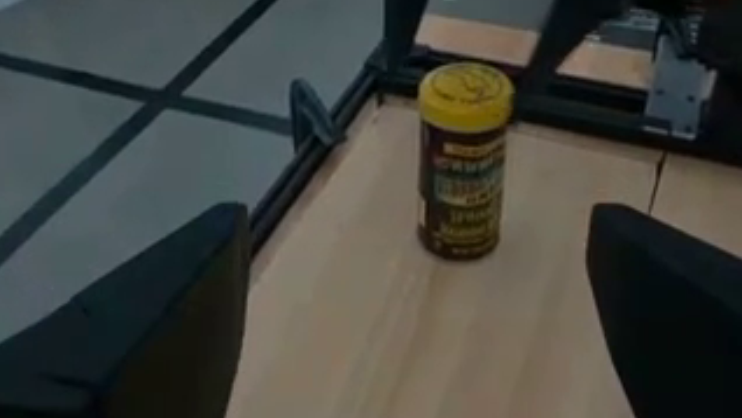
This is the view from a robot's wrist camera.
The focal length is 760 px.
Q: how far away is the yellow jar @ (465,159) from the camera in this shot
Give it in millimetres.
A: 400 mm or so.
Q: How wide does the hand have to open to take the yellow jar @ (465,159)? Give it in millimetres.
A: Just about 46 mm.
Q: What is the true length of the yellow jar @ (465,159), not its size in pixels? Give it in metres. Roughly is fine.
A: close to 0.11 m
